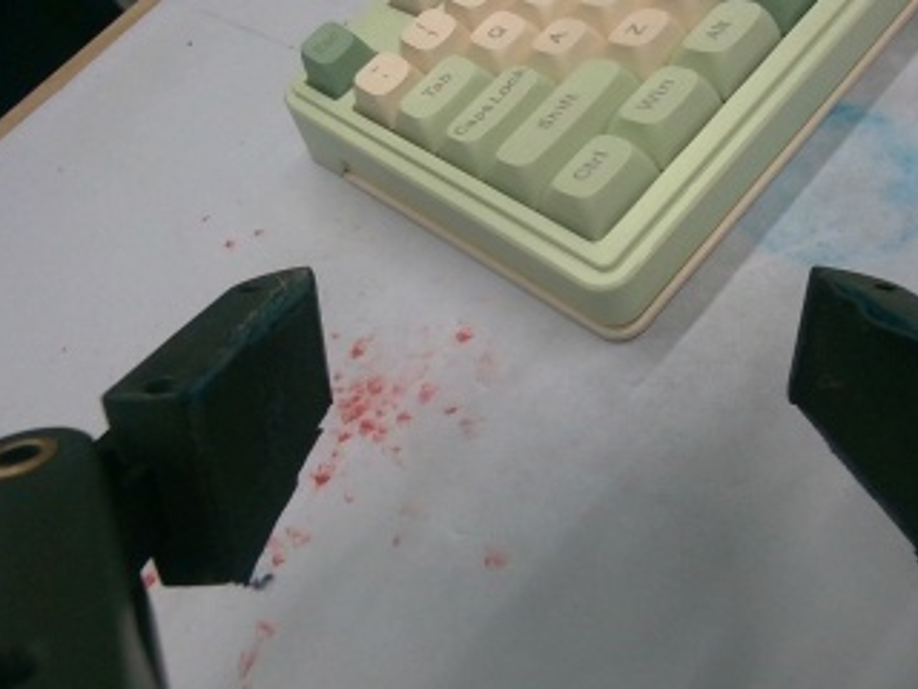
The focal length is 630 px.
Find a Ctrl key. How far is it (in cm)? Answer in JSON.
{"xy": [337, 53], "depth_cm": 18.3}
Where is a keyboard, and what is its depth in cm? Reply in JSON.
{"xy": [575, 130], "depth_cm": 14.4}
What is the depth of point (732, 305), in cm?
14.1
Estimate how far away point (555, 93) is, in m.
0.152
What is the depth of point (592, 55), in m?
0.160
